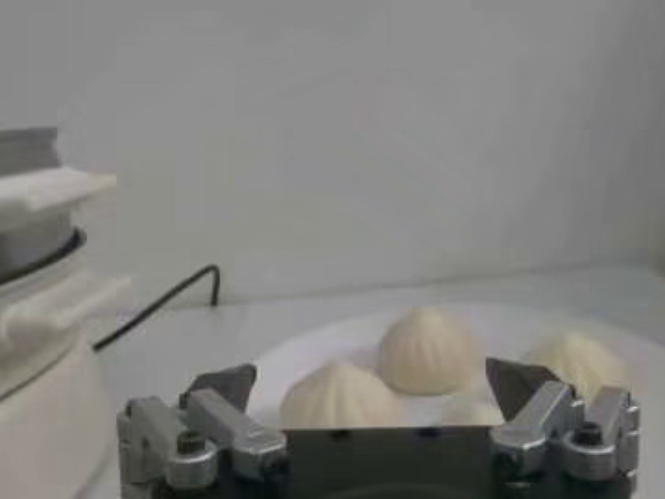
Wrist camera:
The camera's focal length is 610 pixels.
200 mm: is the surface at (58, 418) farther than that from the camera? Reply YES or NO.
YES.
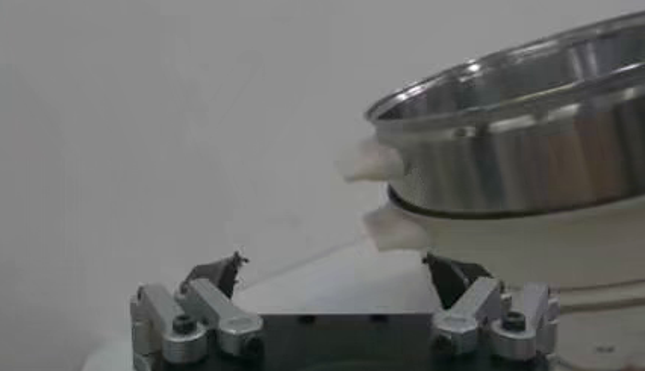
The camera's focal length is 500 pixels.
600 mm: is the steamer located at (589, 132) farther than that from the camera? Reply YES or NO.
NO.
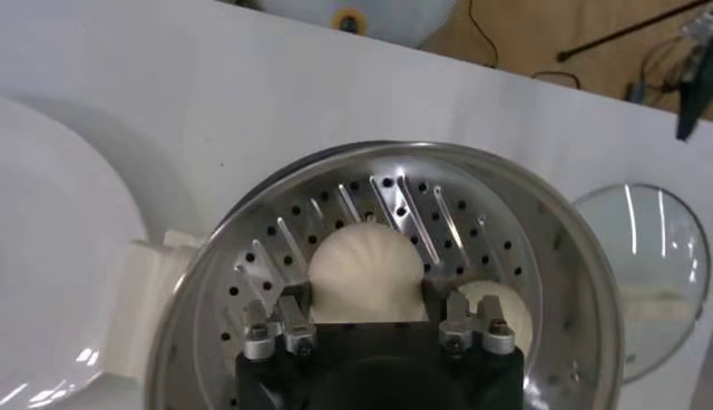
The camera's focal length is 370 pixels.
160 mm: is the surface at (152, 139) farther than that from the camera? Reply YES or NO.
YES.
